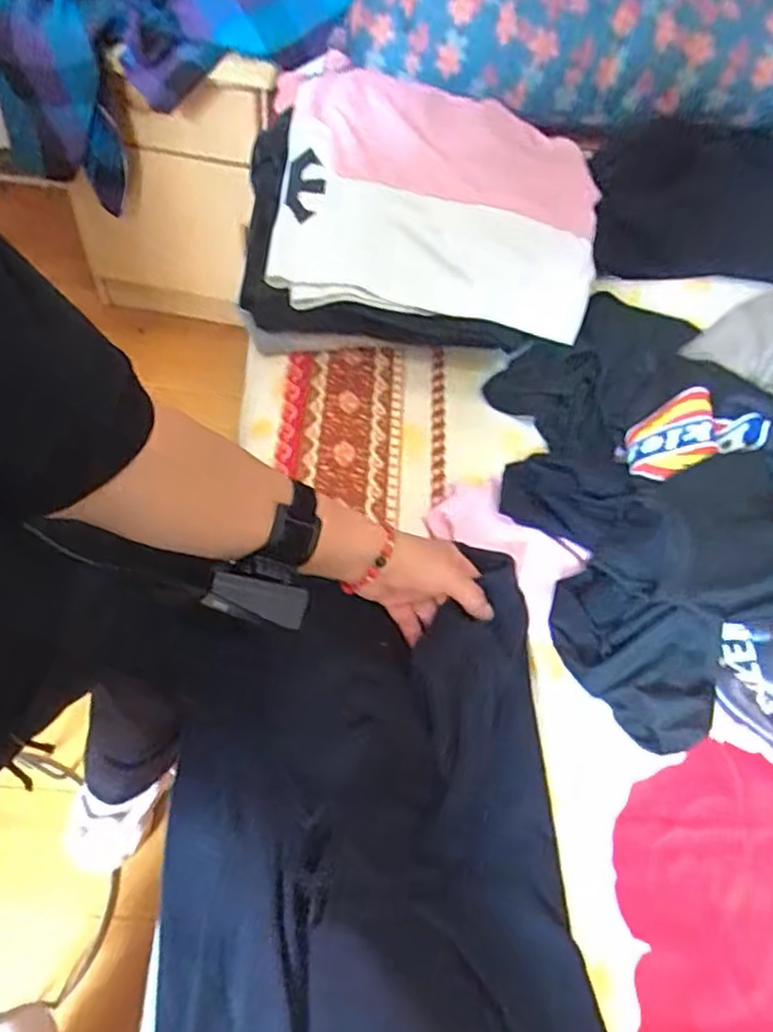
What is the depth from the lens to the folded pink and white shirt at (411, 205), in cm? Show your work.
Edge pixels: (281, 182), (596, 221)
Actual size across the view ~ 32.8 cm
Size in the image = sqrt((596 - 281)**2 + (221 - 182)**2) = 317 px
Focal length ~ 650 px
Depth = focal length * actual size / size in the image = 650 * 32.8 / 317 = 67.3 cm
